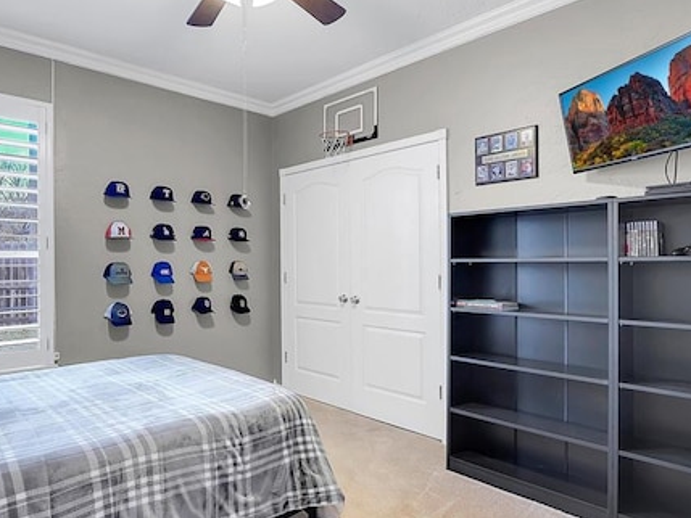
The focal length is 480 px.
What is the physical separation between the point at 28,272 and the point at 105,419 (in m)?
1.96

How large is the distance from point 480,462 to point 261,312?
8.17 ft

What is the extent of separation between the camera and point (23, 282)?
3.18 meters

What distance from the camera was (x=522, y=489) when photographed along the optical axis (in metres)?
2.67

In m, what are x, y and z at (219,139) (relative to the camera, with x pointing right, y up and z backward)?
(-1.17, 1.11, -4.35)

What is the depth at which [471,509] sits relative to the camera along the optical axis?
8.24ft

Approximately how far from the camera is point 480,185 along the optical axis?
3274mm

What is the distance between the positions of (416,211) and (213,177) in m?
1.89

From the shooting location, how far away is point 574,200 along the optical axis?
109 inches

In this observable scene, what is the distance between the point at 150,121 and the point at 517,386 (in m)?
3.41

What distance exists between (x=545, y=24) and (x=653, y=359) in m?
1.99

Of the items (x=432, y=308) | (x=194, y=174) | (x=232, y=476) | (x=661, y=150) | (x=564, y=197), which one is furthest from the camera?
(x=194, y=174)

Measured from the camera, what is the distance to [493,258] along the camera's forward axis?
118 inches

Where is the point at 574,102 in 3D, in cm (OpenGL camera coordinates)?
(116, 81, -256)

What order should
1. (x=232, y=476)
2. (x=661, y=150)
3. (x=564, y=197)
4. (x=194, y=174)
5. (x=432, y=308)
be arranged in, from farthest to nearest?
1. (x=194, y=174)
2. (x=432, y=308)
3. (x=564, y=197)
4. (x=661, y=150)
5. (x=232, y=476)

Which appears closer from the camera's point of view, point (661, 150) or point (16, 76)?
point (661, 150)

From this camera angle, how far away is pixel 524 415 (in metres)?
2.87

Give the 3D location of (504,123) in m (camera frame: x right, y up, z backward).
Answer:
(1.01, 0.87, -3.16)

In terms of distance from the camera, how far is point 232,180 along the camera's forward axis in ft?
14.6

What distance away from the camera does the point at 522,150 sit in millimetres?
3059

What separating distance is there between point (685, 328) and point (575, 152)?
3.36ft

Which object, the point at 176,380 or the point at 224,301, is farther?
the point at 224,301
